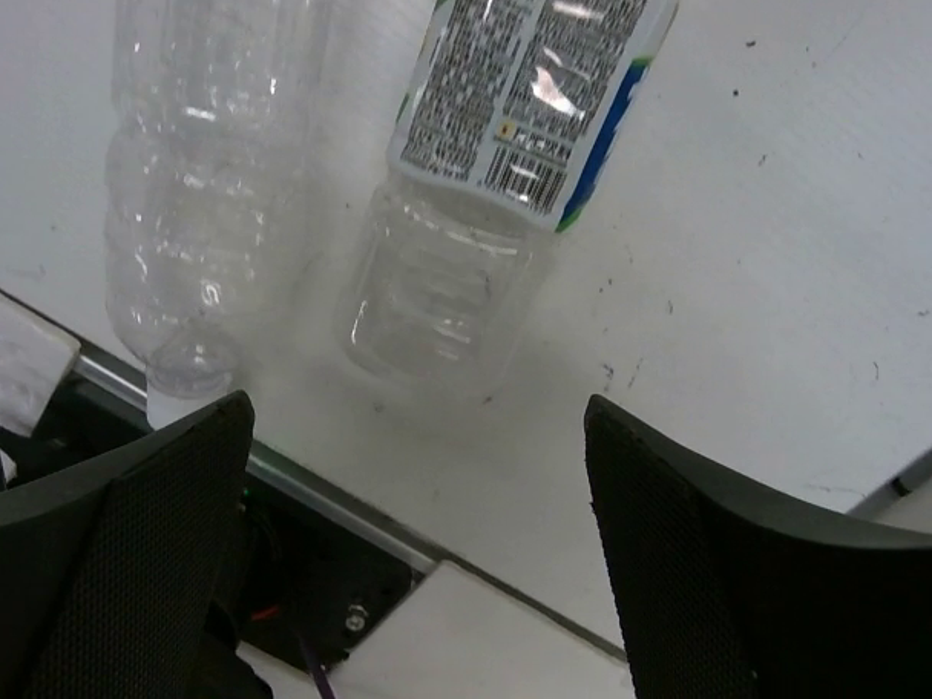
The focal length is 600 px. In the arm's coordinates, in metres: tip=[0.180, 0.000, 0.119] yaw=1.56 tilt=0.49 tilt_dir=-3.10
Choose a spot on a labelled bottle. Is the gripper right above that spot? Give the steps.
Labelled bottle: at (538, 51)
Going straight down, the gripper lands at: (433, 292)
Offset right in the picture ≈ 0.030 m
Offset up in the picture ≈ 0.082 m
Picture right, in the arm's axes = (cos(yaw), sin(yaw)) = (cos(1.56), sin(1.56)) = (0.011, 1.000)
Picture up, in the arm's axes = (-sin(yaw), cos(yaw)) = (-1.000, 0.011)
Move = offset right · picture right + offset up · picture up = 0.030 · (0.011, 1.000) + 0.082 · (-1.000, 0.011) = (-0.082, 0.031) m
Goal = tip + move = (0.180, 0.000) + (-0.082, 0.031) = (0.098, 0.031) m
Length of the move = √((-0.082)² + 0.031²) = 0.088 m
Lined up (within 0.02 m)? 0.088 ≥ 0.02, so no
